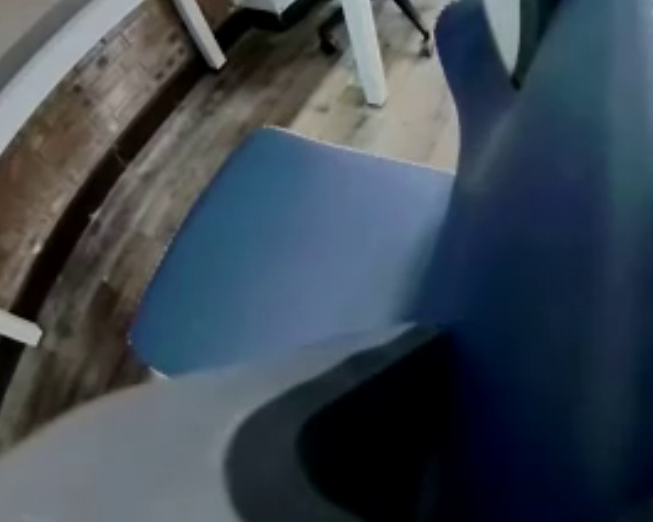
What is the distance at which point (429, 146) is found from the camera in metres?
0.972

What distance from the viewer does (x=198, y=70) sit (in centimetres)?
133.3

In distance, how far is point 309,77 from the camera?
120.5cm

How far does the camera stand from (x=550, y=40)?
3.88 inches

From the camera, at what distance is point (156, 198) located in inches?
47.49

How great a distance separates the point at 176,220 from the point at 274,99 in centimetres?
48.0

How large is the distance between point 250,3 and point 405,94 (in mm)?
759

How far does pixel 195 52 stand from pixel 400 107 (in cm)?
80.8

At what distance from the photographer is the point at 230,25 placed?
133.4 cm

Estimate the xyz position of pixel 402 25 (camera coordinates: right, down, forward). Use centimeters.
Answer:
(22.6, -85.7, 118.6)

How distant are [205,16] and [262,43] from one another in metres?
0.236

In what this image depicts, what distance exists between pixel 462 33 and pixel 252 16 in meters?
1.499

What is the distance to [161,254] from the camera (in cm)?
112.3

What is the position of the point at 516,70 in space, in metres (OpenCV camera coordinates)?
(0.069, -0.073, 0.117)

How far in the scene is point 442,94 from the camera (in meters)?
1.021

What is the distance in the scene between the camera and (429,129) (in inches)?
39.03

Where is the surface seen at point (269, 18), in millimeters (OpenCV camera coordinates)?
(-283, -889, 1299)
